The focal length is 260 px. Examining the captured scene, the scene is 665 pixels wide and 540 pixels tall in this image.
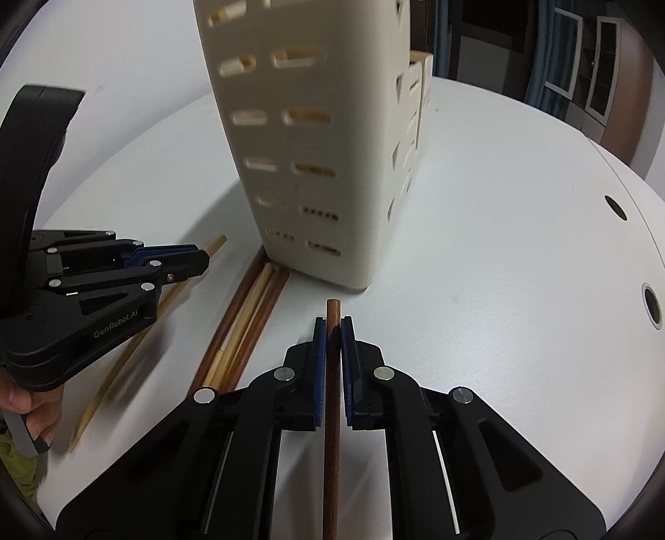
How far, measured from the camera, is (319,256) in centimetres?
14.2

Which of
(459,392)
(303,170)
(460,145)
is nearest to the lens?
(459,392)

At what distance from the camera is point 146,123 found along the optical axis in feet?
1.613

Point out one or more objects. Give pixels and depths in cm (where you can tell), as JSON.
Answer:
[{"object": "light chopstick", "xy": [124, 358], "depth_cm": 12.9}, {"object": "smaller cream box", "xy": [427, 76]}, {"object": "dark brown chopstick", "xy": [332, 416], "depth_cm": 10.6}, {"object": "cream slotted utensil holder", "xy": [316, 124], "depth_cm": 8.2}, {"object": "white round table", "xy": [500, 208], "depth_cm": 20.0}]

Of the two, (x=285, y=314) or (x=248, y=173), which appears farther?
(x=285, y=314)

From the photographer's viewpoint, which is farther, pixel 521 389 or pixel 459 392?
pixel 521 389

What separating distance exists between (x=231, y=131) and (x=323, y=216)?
0.195ft

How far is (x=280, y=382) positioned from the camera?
0.078 m

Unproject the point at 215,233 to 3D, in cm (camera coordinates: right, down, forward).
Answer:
(-9.9, -3.0, 19.9)

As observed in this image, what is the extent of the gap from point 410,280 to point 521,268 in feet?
0.318

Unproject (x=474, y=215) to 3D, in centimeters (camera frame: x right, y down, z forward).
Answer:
(12.4, -4.7, 19.5)

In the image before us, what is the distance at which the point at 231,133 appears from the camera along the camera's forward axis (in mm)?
96

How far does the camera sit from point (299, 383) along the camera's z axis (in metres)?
0.081

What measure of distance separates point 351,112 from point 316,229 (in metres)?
0.064

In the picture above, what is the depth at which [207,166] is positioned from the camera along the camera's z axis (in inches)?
10.79

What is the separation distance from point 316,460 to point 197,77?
3.088 ft

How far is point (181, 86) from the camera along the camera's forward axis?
1.722 ft

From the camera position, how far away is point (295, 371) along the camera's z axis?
0.086 meters
